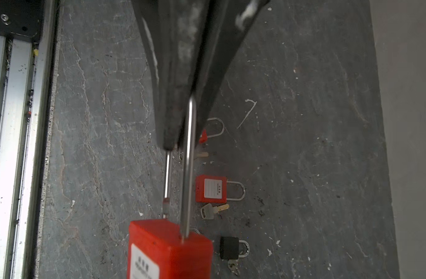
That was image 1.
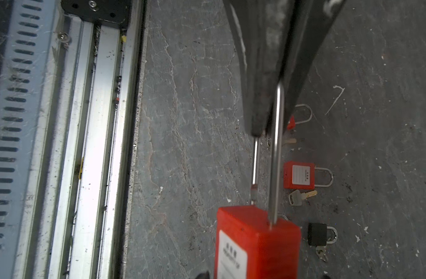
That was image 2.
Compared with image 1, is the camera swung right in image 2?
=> no
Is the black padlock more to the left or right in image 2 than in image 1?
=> right
